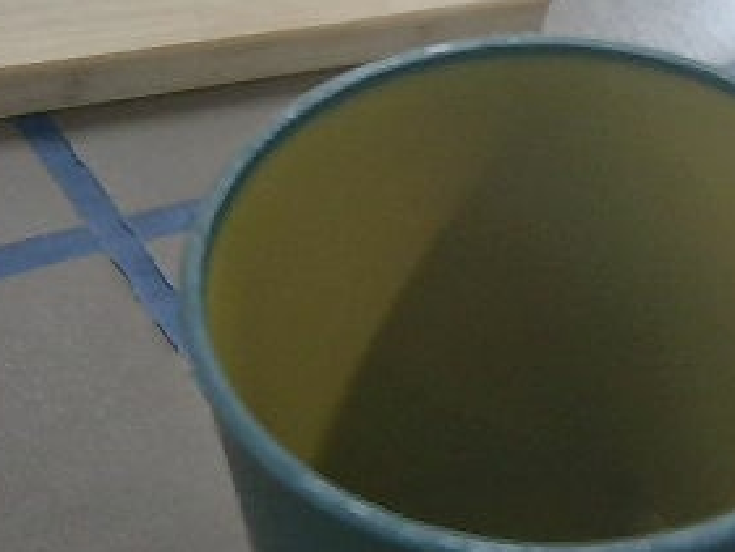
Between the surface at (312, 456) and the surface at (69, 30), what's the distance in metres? 0.186 m
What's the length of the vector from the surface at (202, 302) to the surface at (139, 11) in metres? 0.225 m
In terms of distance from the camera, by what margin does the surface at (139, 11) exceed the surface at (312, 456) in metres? 0.159 m
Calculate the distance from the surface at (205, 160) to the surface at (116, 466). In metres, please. 0.103 m
